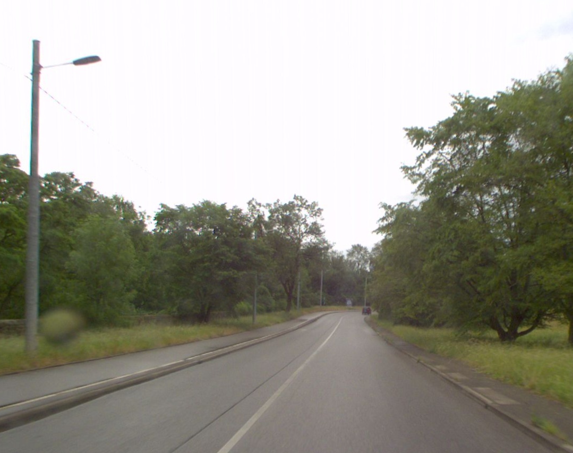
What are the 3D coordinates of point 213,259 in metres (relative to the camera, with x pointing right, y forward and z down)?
(-5.17, 38.68, 2.48)

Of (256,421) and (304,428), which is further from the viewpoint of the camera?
(256,421)

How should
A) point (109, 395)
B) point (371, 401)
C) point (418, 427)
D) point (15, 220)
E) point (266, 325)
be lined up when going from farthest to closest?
point (266, 325), point (15, 220), point (109, 395), point (371, 401), point (418, 427)

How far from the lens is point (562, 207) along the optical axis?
1744cm

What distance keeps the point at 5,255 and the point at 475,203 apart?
81.9ft

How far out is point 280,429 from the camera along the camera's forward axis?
268 inches

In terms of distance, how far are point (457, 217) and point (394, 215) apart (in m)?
3.72

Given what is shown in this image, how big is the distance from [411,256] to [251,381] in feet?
55.4

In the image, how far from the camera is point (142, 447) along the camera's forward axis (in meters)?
6.17

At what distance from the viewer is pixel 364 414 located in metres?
7.78

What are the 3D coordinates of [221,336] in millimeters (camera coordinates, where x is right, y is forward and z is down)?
(-3805, 30758, 6546)

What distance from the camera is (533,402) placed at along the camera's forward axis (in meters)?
7.92

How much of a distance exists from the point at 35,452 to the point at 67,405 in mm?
3599

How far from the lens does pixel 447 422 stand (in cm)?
709

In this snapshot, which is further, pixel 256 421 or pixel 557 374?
pixel 557 374

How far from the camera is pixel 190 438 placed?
6.53 metres

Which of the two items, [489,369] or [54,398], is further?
[489,369]

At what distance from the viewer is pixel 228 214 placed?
43.0 meters

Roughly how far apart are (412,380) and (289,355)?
933 cm

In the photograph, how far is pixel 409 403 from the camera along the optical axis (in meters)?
8.77

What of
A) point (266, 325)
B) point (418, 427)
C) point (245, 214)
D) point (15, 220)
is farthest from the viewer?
point (266, 325)

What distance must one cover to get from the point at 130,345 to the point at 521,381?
14.3 meters

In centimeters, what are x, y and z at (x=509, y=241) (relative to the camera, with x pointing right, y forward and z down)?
(1019, 2272, 65)
